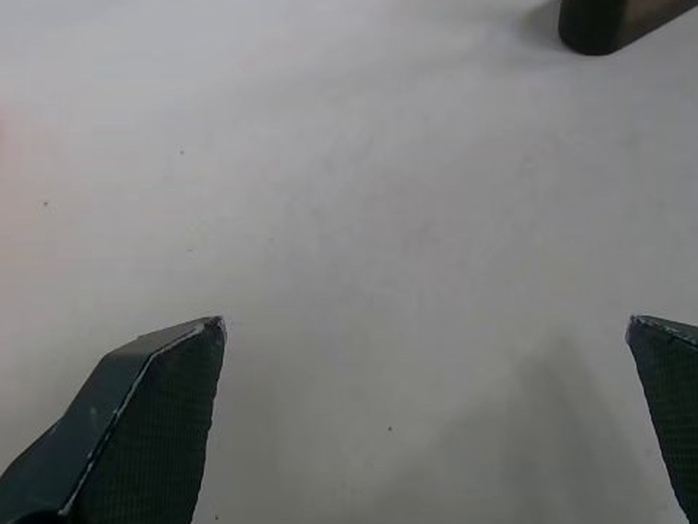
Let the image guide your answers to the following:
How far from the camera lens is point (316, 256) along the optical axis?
149 millimetres

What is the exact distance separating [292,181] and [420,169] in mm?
36

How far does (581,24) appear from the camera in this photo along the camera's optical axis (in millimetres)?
177

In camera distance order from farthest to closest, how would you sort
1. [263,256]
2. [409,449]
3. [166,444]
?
1. [263,256]
2. [409,449]
3. [166,444]

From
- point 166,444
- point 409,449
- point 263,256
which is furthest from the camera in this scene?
point 263,256

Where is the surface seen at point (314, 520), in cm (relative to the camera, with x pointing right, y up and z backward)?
(-0.6, -4.8, -10.6)

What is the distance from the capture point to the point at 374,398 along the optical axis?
12.1 cm

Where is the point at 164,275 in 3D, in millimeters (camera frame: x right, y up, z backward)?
(-48, -4, -153)

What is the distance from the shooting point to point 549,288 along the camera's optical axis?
131 millimetres

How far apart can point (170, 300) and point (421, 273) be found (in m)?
0.063

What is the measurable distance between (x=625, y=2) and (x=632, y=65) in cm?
1.8

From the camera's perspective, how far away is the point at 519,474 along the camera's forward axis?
106mm

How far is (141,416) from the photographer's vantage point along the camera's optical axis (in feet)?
0.230

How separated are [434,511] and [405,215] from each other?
75 millimetres

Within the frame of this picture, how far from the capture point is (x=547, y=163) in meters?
0.155

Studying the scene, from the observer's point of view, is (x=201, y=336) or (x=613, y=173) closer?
(x=201, y=336)

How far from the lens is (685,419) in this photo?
0.081 meters

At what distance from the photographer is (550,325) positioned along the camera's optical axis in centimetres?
12.5

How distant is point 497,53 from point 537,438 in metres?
0.129

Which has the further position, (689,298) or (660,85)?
(660,85)

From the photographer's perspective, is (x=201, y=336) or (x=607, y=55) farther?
(x=607, y=55)

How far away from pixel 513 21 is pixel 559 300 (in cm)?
11.4

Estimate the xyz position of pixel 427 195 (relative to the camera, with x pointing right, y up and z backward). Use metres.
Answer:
(0.021, 0.017, -0.155)
